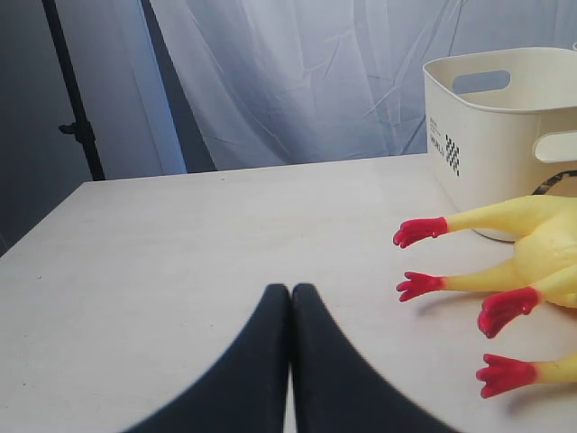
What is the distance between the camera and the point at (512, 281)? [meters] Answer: Roughly 0.370 meters.
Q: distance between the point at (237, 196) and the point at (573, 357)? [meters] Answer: The distance is about 0.437 meters.
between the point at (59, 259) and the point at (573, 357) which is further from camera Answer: The point at (59, 259) is the farther one.
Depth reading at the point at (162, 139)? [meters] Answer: That's 1.097 meters.
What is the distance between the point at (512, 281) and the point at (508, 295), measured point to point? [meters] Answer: I'd say 0.118 meters.
